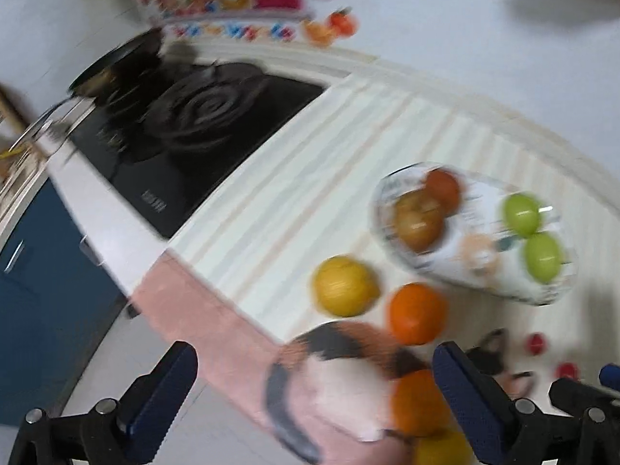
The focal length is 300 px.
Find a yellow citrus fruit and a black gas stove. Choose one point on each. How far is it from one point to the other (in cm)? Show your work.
Yellow citrus fruit: at (344, 286), depth: about 26.8 cm
Black gas stove: at (167, 168), depth: about 44.9 cm
Difference in the image plane: about 33.1 cm
Depth difference = 44.9 - 26.8 = 18.1 cm
Straight-line distance = sqrt(difference in the image plane^2 + depth difference^2) = sqrt(33.1^2 + 18.1^2) = 37.7 cm
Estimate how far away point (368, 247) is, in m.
0.345
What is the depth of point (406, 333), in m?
0.260
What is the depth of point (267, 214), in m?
0.384
